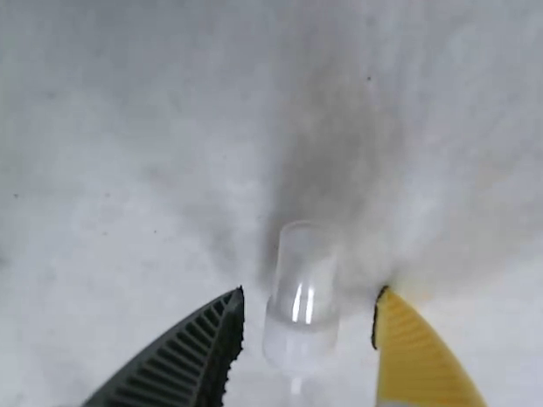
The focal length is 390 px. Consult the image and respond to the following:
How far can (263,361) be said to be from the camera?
0.514 feet

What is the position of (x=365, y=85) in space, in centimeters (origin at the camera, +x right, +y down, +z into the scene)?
(2.3, -2.9, 9.8)

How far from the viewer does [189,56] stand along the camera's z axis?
0.104 meters

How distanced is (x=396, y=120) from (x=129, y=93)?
0.241 feet

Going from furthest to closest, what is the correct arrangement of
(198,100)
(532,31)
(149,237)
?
1. (149,237)
2. (198,100)
3. (532,31)

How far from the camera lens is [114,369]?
0.181m

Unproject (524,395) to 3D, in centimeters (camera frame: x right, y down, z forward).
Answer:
(8.7, 6.6, 13.6)

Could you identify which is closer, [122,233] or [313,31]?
[313,31]

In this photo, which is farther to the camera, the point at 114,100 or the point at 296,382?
the point at 296,382

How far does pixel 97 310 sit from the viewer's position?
0.535ft

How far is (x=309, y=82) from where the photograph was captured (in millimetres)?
101

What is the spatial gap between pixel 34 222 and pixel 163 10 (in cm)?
9.3

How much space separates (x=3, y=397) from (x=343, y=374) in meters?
0.196

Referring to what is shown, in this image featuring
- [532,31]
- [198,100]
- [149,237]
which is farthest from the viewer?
[149,237]

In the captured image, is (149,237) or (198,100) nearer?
(198,100)

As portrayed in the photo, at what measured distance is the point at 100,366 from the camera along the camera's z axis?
0.182 metres

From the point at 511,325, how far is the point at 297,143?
0.088 m

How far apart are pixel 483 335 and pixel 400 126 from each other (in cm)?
7.6

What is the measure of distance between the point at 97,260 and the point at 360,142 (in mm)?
106

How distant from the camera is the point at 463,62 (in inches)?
3.60

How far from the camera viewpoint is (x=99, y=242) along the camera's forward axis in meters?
0.144

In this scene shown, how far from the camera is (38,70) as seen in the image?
115 mm

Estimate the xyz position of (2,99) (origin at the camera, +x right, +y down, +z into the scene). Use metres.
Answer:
(-0.084, -0.032, 0.122)
